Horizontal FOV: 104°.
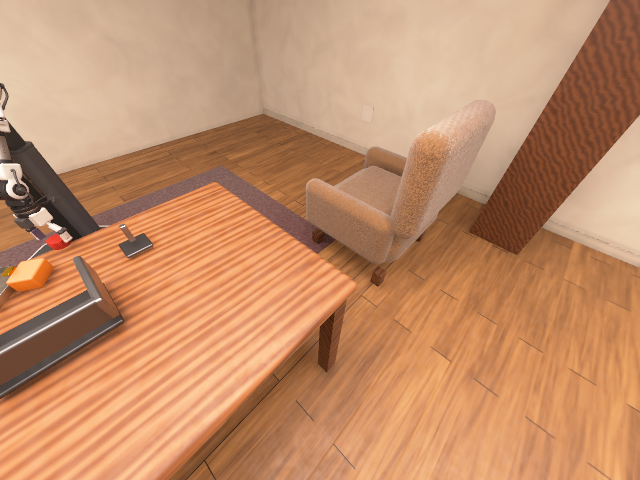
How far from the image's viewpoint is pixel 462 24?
2020 mm

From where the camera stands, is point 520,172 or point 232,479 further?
point 520,172

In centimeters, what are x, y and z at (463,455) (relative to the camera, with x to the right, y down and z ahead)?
(67.2, 100.9, 116.8)

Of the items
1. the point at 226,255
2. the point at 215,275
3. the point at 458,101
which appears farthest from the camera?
the point at 458,101

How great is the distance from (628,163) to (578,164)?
2.139 ft

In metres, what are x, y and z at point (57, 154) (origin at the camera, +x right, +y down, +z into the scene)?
(-2.846, -0.927, 2.706)

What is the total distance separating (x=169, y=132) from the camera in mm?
3392

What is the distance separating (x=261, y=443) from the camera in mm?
1181

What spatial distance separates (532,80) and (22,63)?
170.98 inches

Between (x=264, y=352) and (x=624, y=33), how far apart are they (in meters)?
2.17

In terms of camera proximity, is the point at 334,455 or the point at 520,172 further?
the point at 520,172

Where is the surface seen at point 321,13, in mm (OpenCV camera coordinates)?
(17, -2502, 2758)

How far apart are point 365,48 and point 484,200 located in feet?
6.62

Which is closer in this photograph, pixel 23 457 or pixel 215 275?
pixel 23 457

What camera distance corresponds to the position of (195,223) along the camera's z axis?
1.07 metres

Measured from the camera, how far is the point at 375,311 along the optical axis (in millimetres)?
1685

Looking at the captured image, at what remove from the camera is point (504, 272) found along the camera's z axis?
1.95 meters

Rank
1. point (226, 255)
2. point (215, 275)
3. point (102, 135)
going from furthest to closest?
point (102, 135), point (226, 255), point (215, 275)

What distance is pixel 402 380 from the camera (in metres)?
1.39

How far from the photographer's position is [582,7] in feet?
5.23

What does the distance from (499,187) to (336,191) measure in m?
1.32

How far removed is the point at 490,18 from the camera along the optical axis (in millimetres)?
1896

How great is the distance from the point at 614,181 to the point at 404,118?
5.845 feet
